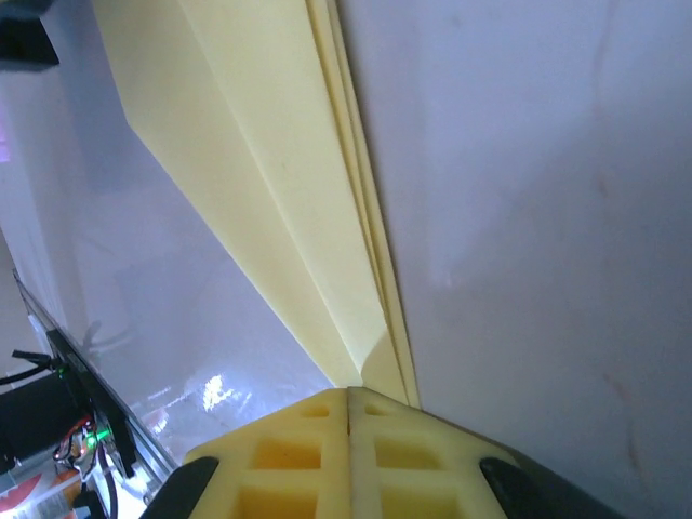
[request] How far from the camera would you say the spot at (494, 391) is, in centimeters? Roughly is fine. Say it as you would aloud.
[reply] seven centimetres
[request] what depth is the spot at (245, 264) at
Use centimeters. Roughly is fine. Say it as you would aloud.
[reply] eleven centimetres
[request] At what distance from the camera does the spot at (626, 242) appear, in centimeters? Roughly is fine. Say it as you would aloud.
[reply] five centimetres
